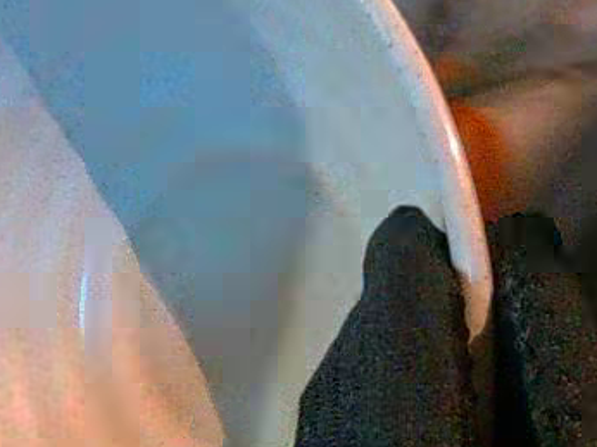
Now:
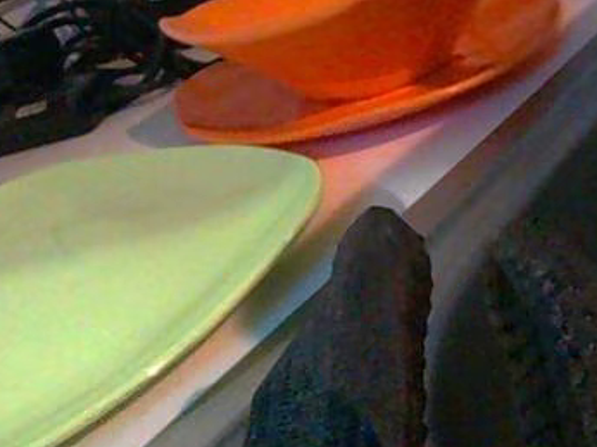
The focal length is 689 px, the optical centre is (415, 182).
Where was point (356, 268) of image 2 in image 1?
on the gripper
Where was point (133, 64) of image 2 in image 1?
hidden
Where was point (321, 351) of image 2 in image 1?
on the gripper
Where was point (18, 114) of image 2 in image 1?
out of view
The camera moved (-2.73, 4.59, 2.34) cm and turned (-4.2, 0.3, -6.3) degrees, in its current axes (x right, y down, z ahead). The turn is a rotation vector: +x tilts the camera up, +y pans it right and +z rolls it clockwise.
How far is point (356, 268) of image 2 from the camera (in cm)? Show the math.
Same point in image 1: it moves with the camera, so can't triangulate
Depth ≈ 8.3 cm
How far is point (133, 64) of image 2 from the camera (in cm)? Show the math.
Same point in image 1: hidden, so can't triangulate
Depth ≈ 53.6 cm
